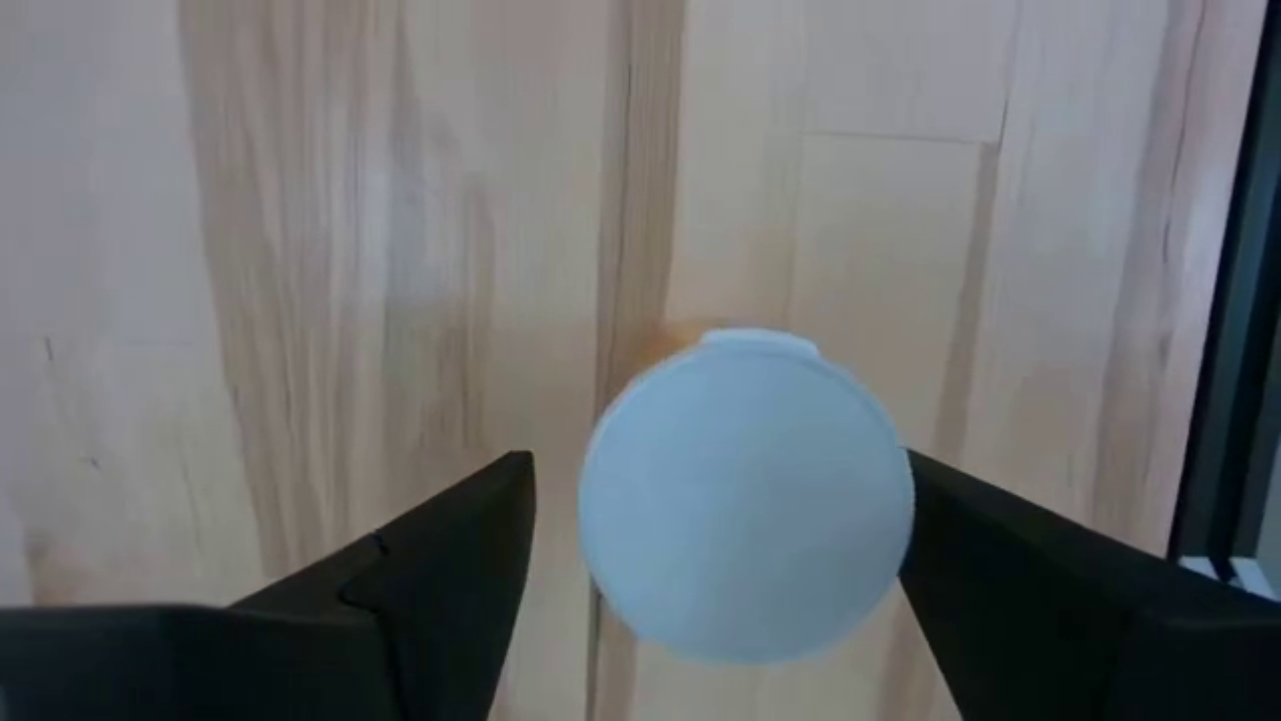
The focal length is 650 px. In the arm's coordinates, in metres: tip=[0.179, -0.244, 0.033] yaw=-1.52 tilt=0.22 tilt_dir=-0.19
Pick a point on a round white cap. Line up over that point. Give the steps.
Round white cap: pixel (745, 493)
Where the gripper would land: (707, 479)
Offset right in the picture ≈ 0.001 m
Offset up in the picture ≈ 0.006 m (as if seen from straight overhead; perspective puts the point's pixel below the landing spot)
Picture right, in the arm's axes = (cos(yaw), sin(yaw)) = (cos(-1.52), sin(-1.52)) = (0.051, -0.999)
Picture up, in the arm's axes = (-sin(yaw), cos(yaw)) = (0.999, 0.051)
Move = offset right × picture right + offset up × picture up = 0.001 × (0.051, -0.999) + 0.006 × (0.999, 0.051) = (0.006, -0.001) m
Target = tip + move = (0.179, -0.244) + (0.006, -0.001) = (0.185, -0.245) m
Distance to move = √(0.006² + (-0.001)²) = 0.006 m
Lined up already (within 0.02 m)? 0.006 < 0.02, so yes
